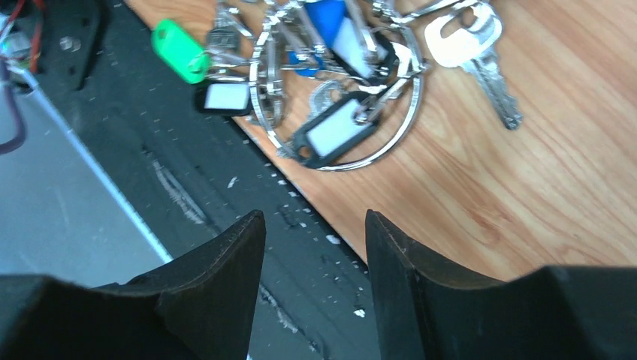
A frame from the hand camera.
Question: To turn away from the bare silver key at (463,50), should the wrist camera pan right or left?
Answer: Left.

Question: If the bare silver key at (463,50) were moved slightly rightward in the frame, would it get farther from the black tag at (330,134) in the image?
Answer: Yes.

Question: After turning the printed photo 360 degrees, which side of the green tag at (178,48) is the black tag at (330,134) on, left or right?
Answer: Right.

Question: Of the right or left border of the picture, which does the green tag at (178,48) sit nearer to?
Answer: Left.

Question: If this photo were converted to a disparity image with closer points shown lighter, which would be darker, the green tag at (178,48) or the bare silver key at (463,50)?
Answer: The green tag.

